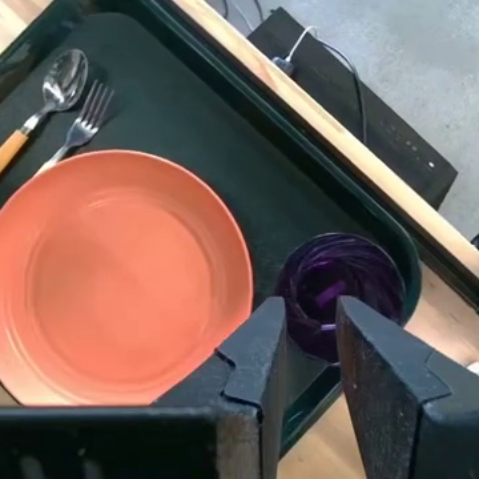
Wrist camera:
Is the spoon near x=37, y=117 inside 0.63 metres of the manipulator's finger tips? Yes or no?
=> yes
